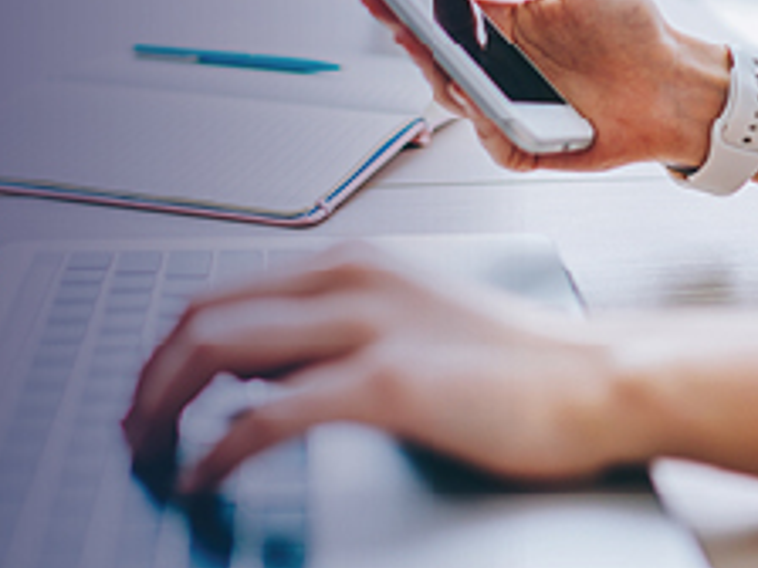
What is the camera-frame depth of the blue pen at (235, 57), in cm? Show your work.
Edges: (134, 50), (339, 69)
Physical size across the view: about 15.9 cm
Size in pixels = sqrt((339 - 134)^2 + (69 - 50)^2) = 206 px
Focal length: about 1080 px
Distance from the camera = focal length * physical size / size in pixels = 1080 * 15.9 / 206 = 83.4 cm
